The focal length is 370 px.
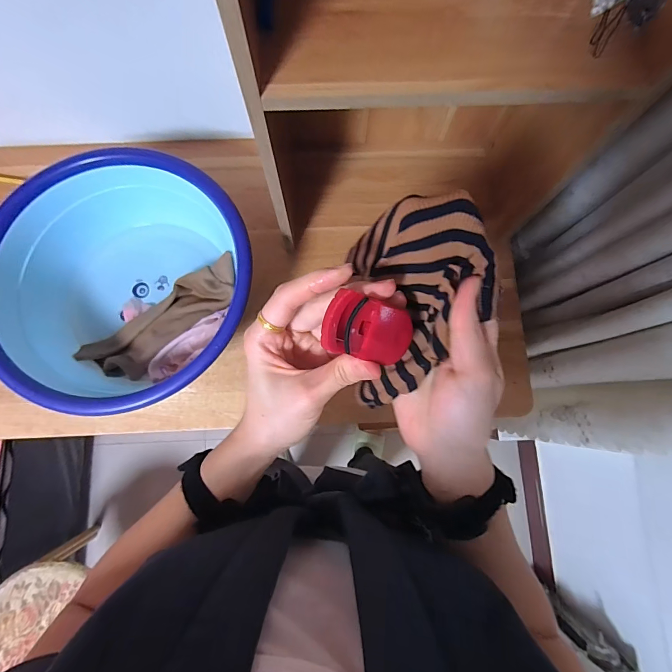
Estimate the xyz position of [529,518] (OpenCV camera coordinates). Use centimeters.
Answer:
(66.9, 63.0, 129.4)

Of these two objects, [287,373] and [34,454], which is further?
[34,454]

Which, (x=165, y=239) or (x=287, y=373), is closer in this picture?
(x=287, y=373)

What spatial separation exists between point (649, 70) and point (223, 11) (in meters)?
0.40

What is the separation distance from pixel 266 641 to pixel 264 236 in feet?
2.01

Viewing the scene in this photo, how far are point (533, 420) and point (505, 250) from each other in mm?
386

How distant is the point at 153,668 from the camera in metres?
0.19

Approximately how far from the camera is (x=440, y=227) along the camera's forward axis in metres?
0.21

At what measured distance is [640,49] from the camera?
0.36 m

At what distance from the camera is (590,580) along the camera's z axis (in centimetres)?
100.6

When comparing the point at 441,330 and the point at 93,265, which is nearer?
the point at 441,330

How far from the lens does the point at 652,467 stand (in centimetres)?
66.6

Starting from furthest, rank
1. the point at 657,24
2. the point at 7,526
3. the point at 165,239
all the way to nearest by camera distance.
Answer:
1. the point at 7,526
2. the point at 165,239
3. the point at 657,24

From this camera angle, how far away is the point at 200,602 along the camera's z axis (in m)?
0.21

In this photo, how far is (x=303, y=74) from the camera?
35.5cm

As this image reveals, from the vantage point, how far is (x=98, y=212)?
24.54 inches

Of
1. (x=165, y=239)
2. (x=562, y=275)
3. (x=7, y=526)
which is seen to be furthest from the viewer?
(x=7, y=526)

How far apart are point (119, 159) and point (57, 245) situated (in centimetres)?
18.9

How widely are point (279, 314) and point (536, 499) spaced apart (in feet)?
4.46

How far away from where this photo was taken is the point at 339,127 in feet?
2.22

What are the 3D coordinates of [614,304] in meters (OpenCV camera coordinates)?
(0.384, -0.043, 0.517)

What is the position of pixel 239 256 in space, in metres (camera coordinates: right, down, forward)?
(-0.138, -0.114, 0.534)

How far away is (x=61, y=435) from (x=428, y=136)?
2.762 ft
